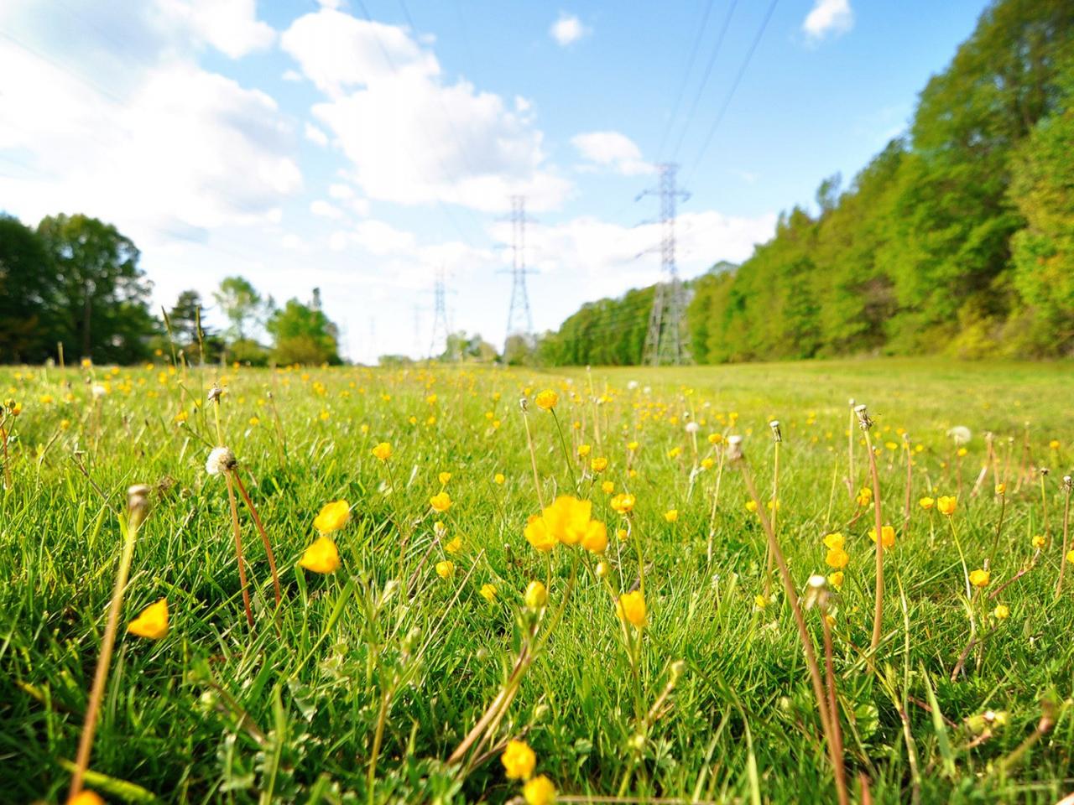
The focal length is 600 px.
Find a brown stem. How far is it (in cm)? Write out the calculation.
Pixel: (238, 550)
Edge pixels: (228, 471), (252, 628)
Span in the image = sqrt((252 - 228)^2 + (628 - 471)^2) = 159 px
Physical span ≈ 16.0 cm
Depth = focal length * physical span / span in the image = 600 * 16.0 / 159 = 60.4 cm
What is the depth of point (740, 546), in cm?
70.8
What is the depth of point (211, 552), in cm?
64.8
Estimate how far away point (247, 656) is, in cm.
59.5
